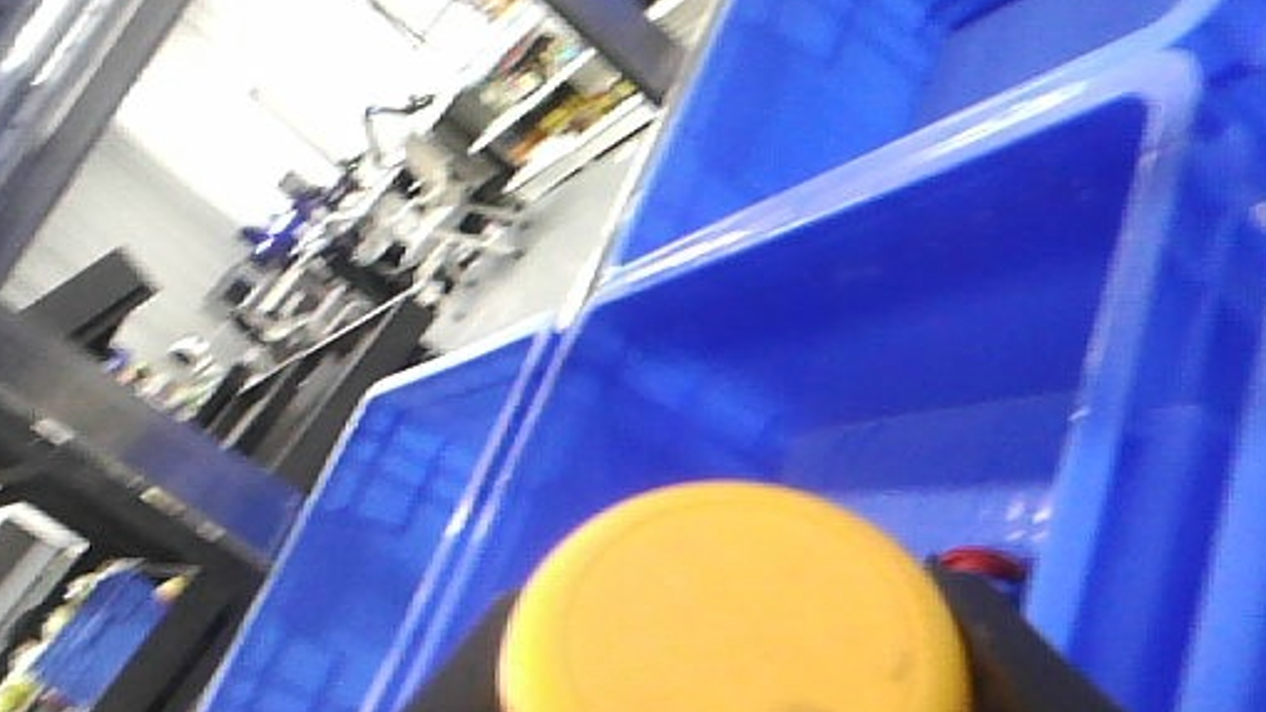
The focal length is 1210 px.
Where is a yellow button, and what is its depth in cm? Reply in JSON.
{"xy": [732, 670], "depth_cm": 8.9}
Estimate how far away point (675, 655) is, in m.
0.09
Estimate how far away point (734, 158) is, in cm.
75.2
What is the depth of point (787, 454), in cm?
70.6
